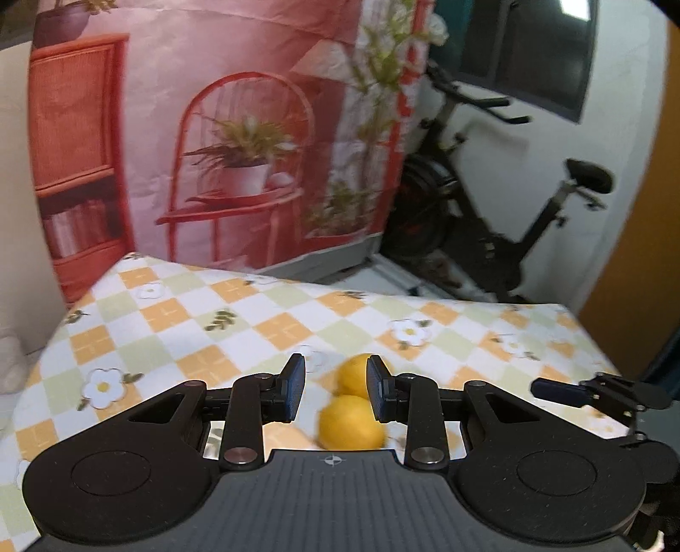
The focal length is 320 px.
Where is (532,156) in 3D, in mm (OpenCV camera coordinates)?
(888, -587, 1133)

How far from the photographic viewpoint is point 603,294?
66.4cm

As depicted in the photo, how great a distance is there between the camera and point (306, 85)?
743mm

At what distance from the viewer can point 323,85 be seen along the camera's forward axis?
778 millimetres

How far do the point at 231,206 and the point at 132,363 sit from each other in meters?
0.59

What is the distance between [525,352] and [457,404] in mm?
434

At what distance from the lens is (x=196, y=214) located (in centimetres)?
73.9

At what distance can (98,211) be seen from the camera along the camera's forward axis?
0.53 m

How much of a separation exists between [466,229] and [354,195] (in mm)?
499

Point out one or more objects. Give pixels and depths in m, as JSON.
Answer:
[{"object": "table", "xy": [178, 323], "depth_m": 0.368}]

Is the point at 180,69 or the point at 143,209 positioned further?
the point at 143,209

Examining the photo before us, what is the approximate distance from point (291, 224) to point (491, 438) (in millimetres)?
983

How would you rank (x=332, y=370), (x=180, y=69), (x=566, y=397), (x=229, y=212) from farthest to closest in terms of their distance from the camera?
(x=229, y=212) > (x=180, y=69) > (x=332, y=370) > (x=566, y=397)

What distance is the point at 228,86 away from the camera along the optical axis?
60.0 centimetres

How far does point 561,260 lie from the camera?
46.59 inches

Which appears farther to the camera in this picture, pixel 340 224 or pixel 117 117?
pixel 340 224

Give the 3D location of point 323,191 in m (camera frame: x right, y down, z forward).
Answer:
(-0.035, -0.317, 1.022)

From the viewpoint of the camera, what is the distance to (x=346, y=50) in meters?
0.75
